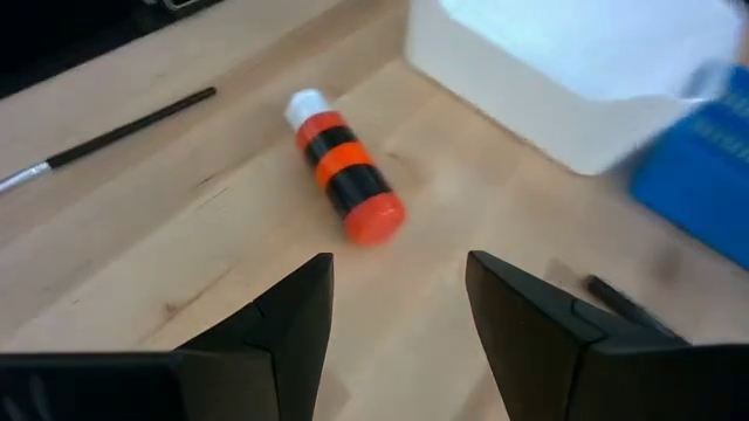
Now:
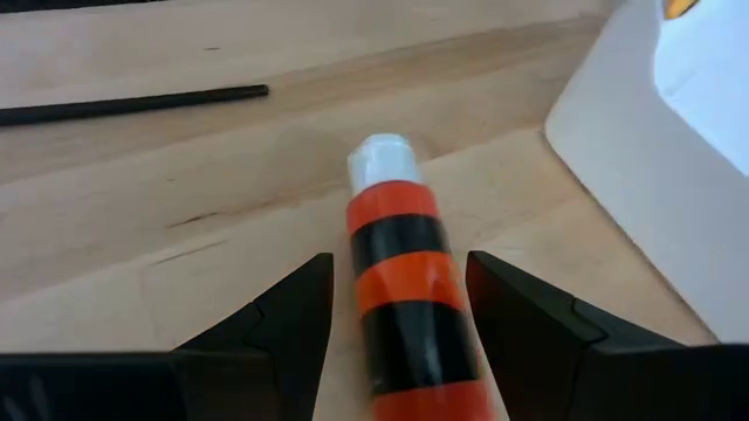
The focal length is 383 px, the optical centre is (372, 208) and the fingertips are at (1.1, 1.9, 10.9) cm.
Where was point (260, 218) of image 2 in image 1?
[243, 168]
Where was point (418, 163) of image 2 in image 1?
[328, 101]
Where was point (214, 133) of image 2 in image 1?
[193, 128]
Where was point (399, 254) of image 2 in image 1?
[329, 149]
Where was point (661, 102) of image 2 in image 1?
[449, 18]
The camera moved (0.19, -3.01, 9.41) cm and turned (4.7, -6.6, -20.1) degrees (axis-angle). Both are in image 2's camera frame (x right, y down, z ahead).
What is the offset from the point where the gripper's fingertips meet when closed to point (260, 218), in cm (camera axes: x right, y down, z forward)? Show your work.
Match in image 1: (243, 168)
Lens distortion: small
Corrected for the turn = (243, 168) rotated by (-4.7, 6.6, 20.1) degrees = (306, 167)
Disparity in y = 167 - 218 = -51 px
Pixels from centre = 167 - 208 = -41 px
Depth = (focal length * move down - pixels from centre * move ahead) / disparity = (383 * (-3.01) - (-41) * 9.41) / (-51) = (-1152.83 - (-385.81)) / (-51) = -767.02 / (-51) = 15.0 cm
Right of the camera = (x - centre x) * depth / focal length = (260 - 372) * 15.0 / 383 = -4.4 cm
Down from the camera = (y - centre y) * depth / focal length = (218 - 208) * 15.0 / 383 = 0.4 cm
From the fingertips = (right, down, depth) - fingertips = (-4.4, 0.4, 15.0) - (1.1, 1.9, 10.9) = (-5.5, -1.5, 4.1) cm
Is that point where the fingertips would close? no
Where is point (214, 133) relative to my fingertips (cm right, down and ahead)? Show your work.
Match in image 1: (193, 128)
Lens distortion: small
Corrected for the turn = (193, 128) rotated by (-4.7, 6.6, 20.1) degrees = (276, 117)
Disparity in x = 276 - 214 = 62 px
Pixels from centre = 276 - 372 = -96 px
Depth = (focal length * move right - pixels from centre * move ahead) / disparity = (383 * 0.19 - (-96) * 9.41) / 62 = (72.77 - (-903.36)) / 62 = 976.13 / 62 = 15.7 cm
Right of the camera = (x - centre x) * depth / focal length = (214 - 372) * 15.7 / 383 = -6.5 cm
Down from the camera = (y - centre y) * depth / focal length = (133 - 208) * 15.7 / 383 = -3.1 cm
From the fingertips = (right, down, depth) - fingertips = (-6.5, -3.1, 15.7) - (1.1, 1.9, 10.9) = (-7.6, -5.0, 4.8) cm
Is that point where the fingertips would close? no
